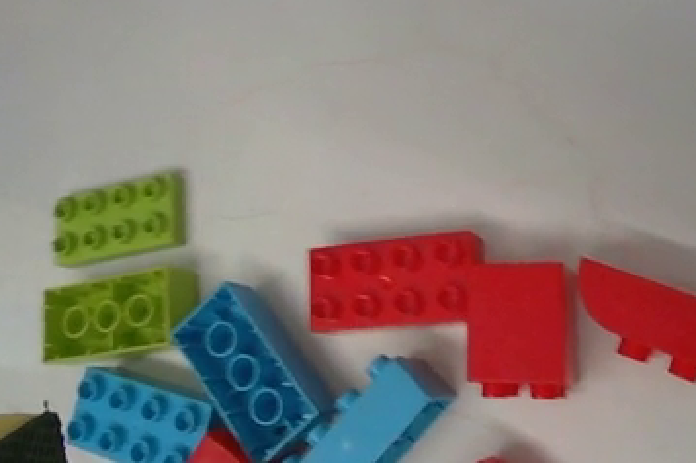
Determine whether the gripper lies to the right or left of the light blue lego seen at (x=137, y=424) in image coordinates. right
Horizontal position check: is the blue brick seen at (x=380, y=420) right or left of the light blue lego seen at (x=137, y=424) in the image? right
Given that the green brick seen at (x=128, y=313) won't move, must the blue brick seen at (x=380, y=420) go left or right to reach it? left
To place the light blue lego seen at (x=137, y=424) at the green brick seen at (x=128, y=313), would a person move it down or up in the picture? up
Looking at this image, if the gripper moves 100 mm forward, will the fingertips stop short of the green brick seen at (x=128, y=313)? yes
